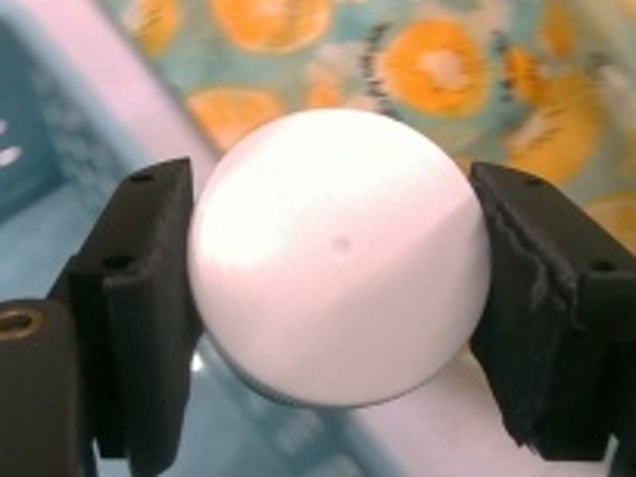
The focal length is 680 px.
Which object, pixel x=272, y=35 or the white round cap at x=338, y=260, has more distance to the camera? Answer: pixel x=272, y=35
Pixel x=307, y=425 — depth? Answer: 17.0 cm
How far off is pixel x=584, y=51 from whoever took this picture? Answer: 21.0 cm
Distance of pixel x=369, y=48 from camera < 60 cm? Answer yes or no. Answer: yes
